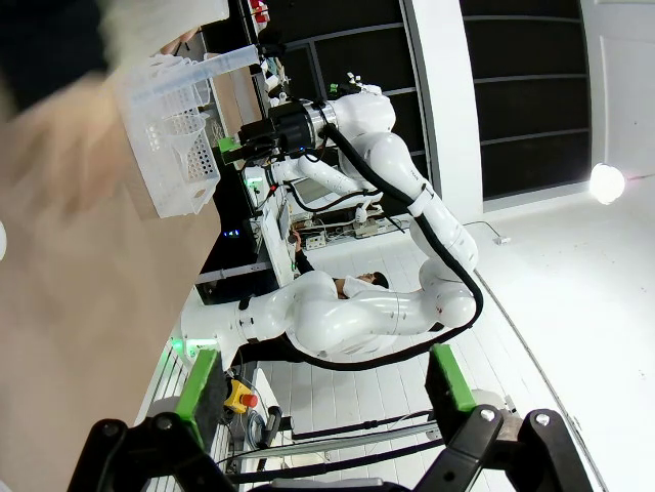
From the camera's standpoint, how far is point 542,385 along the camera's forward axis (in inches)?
100.14

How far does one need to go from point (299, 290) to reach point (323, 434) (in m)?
0.897

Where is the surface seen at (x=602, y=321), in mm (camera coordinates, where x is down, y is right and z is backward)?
(668, 2688, -2857)

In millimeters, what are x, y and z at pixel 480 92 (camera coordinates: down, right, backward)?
(-2152, 2077, -4380)

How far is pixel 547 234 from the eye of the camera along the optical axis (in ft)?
14.029

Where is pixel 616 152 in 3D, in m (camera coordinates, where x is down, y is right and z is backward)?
(-1.563, 4.521, -4.346)

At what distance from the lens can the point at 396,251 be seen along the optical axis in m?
4.881

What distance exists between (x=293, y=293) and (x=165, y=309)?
0.373 metres

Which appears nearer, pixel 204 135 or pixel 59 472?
pixel 59 472

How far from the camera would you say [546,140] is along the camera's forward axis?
4.731 m

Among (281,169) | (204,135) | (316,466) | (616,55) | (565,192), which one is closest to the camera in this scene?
(316,466)

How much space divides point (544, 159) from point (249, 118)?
4.710 meters

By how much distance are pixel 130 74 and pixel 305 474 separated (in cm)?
77.7

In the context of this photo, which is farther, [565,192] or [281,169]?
[565,192]

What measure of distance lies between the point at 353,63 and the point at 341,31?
0.460m

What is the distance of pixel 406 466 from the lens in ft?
7.465

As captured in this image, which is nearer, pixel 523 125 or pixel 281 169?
pixel 281 169

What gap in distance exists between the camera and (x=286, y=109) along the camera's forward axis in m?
0.671

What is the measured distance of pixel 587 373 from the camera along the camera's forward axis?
8.075ft

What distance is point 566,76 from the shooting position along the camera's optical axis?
4225 mm

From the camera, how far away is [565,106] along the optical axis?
447.1cm

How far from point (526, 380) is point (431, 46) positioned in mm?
3909

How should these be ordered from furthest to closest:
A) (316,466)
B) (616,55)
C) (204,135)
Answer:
(616,55)
(204,135)
(316,466)
